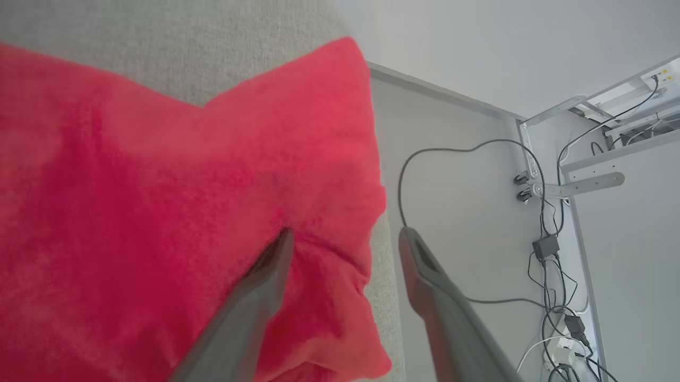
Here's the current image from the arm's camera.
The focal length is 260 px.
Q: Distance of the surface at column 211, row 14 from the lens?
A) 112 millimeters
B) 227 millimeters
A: B)
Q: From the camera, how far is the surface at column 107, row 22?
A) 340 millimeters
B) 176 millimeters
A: B)
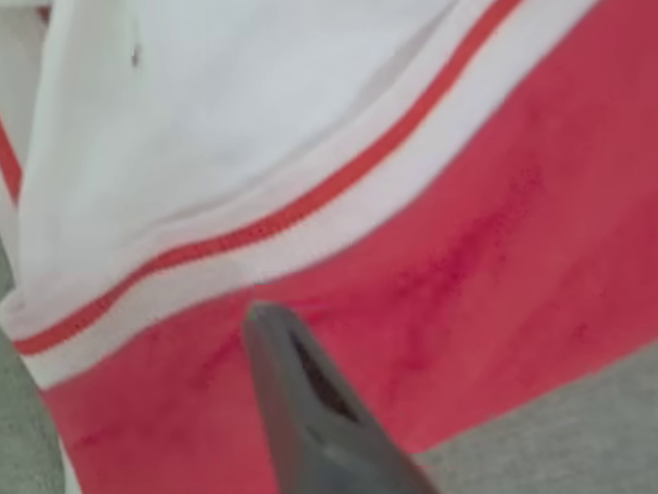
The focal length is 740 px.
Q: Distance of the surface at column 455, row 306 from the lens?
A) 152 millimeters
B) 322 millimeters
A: A)
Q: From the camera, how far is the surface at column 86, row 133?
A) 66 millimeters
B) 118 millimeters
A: B)
